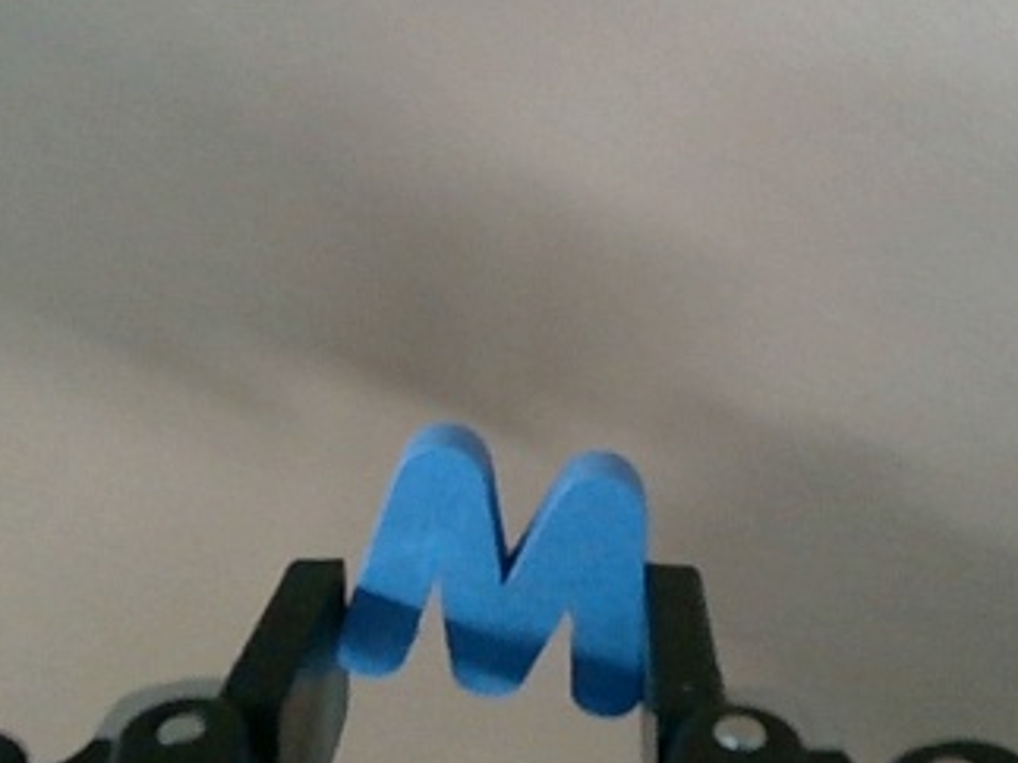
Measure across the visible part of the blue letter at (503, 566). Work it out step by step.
Real size ≈ 3.2 cm
Opposite edges: (373, 544), (643, 590)
Apparent size = √((643 - 373)² + (590 - 544)²) = 274 px
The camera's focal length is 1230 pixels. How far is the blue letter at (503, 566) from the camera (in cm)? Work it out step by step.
Depth = focal length × real size / apparent size = 1230 × 3.2 / 274 = 14.4 cm
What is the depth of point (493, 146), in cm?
20.3
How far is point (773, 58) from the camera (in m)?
0.192
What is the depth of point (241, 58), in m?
0.205
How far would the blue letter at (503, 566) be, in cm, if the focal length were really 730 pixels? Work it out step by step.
Depth = focal length × real size / apparent size = 730 × 3.2 / 274 = 8.5 cm
